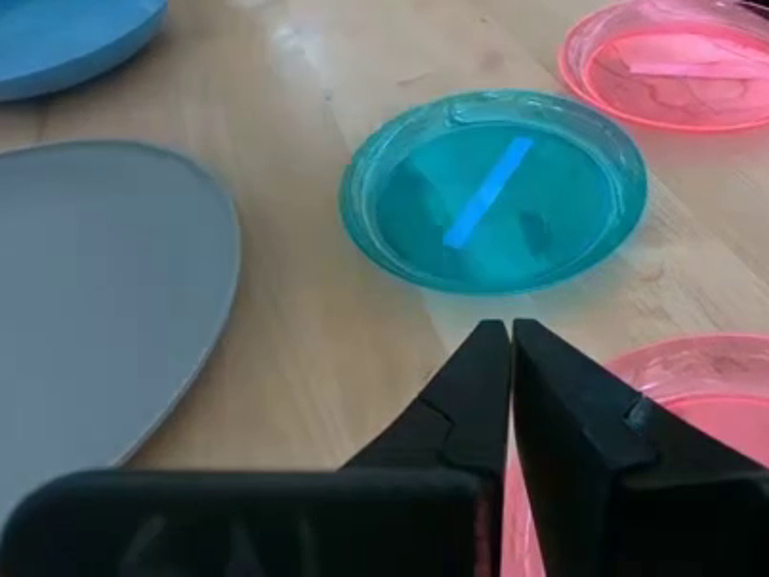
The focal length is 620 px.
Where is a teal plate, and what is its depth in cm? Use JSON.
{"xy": [405, 195], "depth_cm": 33.6}
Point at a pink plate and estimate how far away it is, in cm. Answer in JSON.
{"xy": [768, 415], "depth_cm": 22.6}
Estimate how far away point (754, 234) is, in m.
0.29
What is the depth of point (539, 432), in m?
0.09
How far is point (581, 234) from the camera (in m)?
0.30
